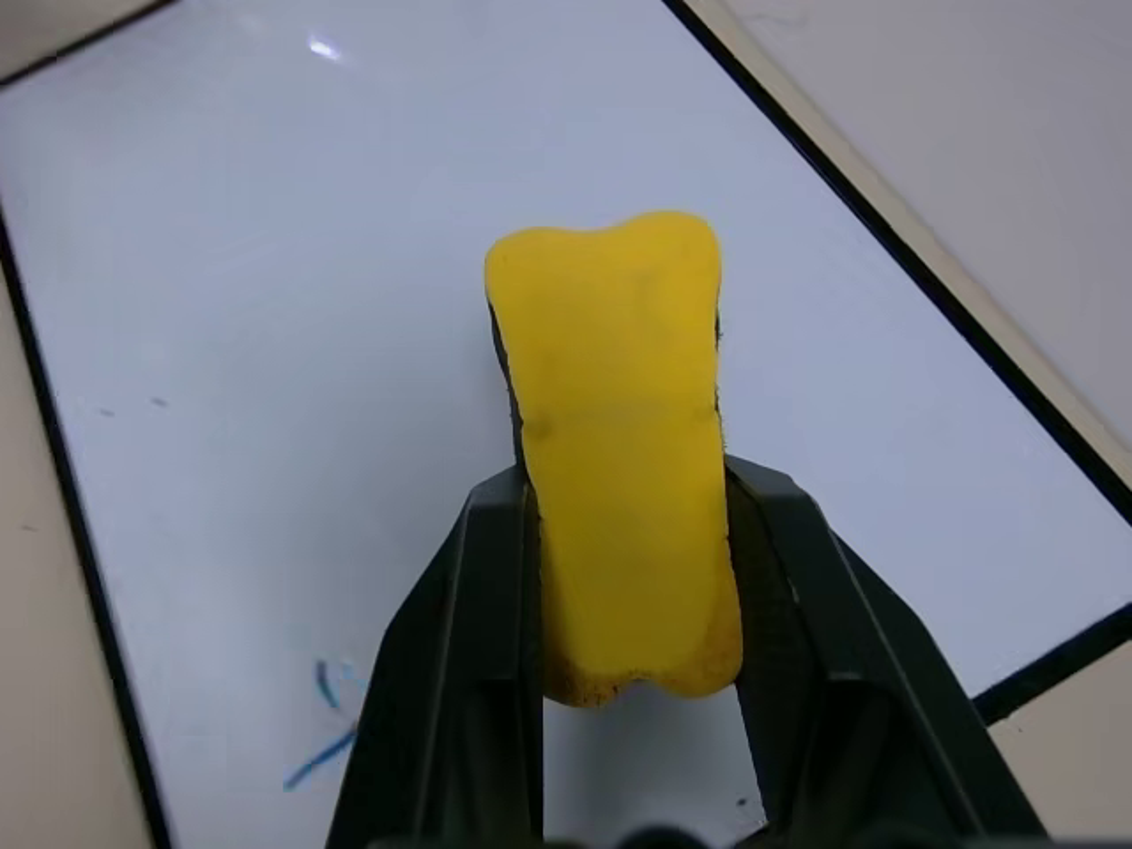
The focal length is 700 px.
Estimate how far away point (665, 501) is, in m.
0.086
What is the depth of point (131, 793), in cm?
15.2
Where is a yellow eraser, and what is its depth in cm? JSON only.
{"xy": [604, 310], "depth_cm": 9.6}
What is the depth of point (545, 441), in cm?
9.0
